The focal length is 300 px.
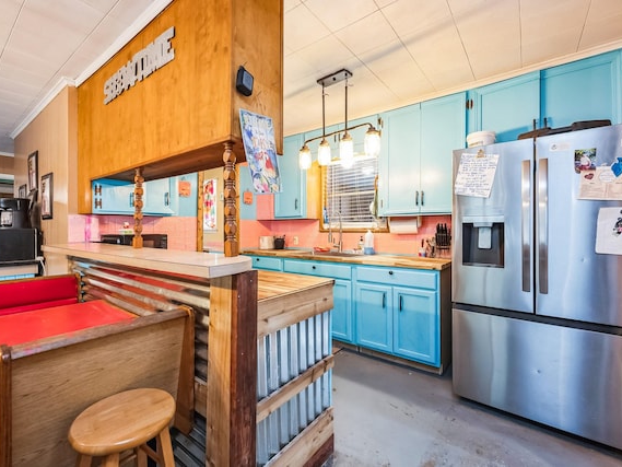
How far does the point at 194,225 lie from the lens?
13.3 feet

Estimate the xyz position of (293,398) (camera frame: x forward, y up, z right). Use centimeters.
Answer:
(143, -78, -9)

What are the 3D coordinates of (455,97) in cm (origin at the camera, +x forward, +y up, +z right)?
(281, 125, 132)

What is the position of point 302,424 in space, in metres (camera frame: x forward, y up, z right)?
(1.49, -0.94, -0.05)

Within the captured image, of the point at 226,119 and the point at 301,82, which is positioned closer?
the point at 226,119

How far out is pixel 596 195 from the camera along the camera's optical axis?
1.79 meters

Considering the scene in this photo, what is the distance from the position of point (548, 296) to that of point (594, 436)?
0.82 m

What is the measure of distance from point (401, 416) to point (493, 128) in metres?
2.41

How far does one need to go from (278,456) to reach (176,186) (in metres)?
2.85

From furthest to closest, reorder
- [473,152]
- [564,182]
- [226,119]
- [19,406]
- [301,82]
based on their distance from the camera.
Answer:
[301,82] > [473,152] > [564,182] > [226,119] > [19,406]

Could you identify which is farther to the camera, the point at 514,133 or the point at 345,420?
the point at 514,133

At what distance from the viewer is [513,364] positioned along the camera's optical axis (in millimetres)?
2054

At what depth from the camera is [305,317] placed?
1.46 metres

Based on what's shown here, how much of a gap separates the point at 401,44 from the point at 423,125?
947 mm

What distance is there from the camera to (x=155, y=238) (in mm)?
3368

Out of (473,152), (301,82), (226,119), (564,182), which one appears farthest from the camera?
(301,82)

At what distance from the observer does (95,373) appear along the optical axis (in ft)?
3.19

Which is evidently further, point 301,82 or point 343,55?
point 301,82

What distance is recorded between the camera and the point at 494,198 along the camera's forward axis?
2126 millimetres

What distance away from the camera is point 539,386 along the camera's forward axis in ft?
6.44

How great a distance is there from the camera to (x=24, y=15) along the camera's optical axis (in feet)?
5.90

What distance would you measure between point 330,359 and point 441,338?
137 cm

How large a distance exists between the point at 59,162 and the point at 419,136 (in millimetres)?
3406
